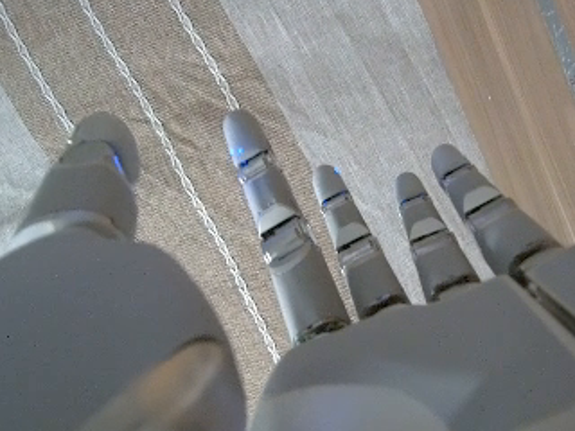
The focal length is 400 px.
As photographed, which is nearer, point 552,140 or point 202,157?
point 552,140

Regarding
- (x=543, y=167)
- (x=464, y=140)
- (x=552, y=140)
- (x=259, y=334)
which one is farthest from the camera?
(x=259, y=334)

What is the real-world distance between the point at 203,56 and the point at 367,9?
23.3 cm

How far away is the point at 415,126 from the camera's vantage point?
1.754 feet

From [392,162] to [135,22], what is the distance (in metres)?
0.397

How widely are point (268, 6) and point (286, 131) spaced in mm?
158

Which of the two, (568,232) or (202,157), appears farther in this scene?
(202,157)

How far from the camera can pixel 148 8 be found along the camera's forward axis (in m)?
0.572

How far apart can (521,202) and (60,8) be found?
2.160 feet

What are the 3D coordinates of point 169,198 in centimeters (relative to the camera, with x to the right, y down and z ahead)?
(-16.1, -2.3, 58.8)

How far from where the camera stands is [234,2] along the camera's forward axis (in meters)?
0.554

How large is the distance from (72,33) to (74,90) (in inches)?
2.83

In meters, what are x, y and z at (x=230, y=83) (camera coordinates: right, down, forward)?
(-0.074, -0.169, 0.566)

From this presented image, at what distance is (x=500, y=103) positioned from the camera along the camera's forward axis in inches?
15.85

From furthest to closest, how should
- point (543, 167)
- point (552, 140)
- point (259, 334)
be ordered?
point (259, 334), point (543, 167), point (552, 140)

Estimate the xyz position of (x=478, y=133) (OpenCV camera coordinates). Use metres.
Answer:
(0.256, -0.100, 0.503)

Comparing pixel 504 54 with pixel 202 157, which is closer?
pixel 504 54

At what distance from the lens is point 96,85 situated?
0.595 m

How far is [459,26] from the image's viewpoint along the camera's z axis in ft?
1.382

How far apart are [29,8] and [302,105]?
1.304 feet

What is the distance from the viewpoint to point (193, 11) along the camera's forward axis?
56.4 cm

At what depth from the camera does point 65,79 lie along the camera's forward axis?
1.971 feet

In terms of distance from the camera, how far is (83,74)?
596 mm
